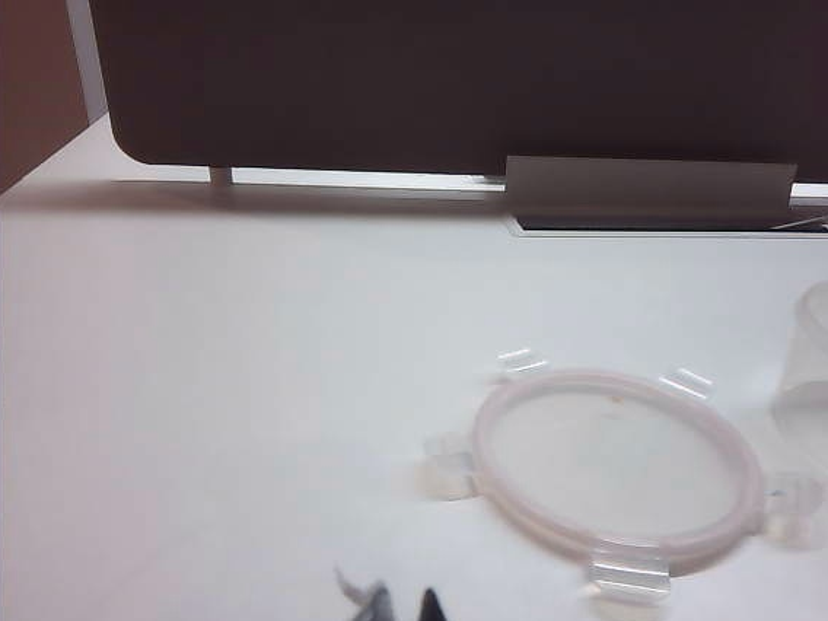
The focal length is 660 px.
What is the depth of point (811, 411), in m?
0.409
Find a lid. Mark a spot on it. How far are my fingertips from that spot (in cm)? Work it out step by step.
Where the fingertips would meet: pixel (408, 616), depth: about 9.5 cm
Lid: pixel (617, 465), depth: about 36.6 cm
Ahead = object depth - fingertip depth = 36.6 - 9.5 = 27.1 cm
Right of the fingertips: about 8.9 cm
Down from the fingertips: about 2.5 cm
Distance = sqrt(ahead^2 + right^2 + down^2) = sqrt(27.1^2 + 8.9^2 + 2.5^2) = 28.6 cm
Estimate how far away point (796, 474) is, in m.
0.378
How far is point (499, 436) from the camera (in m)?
0.380
